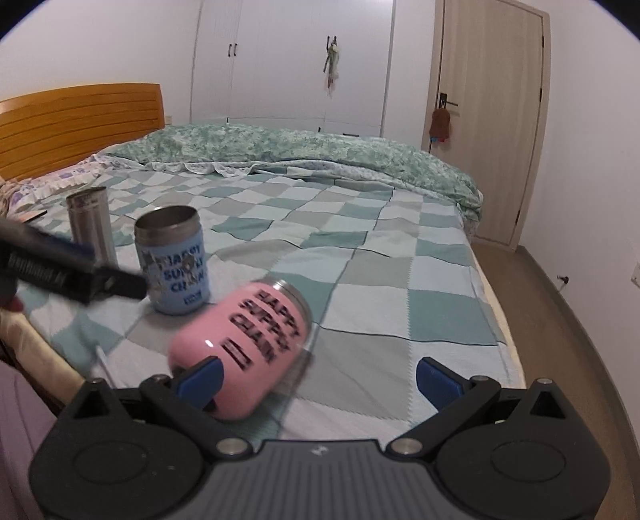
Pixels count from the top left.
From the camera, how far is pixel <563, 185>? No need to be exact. Looks like 1.3 meters.
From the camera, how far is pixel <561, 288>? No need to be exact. Looks like 1.3 meters.
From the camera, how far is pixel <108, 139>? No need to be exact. Looks like 1.4 meters.
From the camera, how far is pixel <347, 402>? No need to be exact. Looks like 0.2 meters.
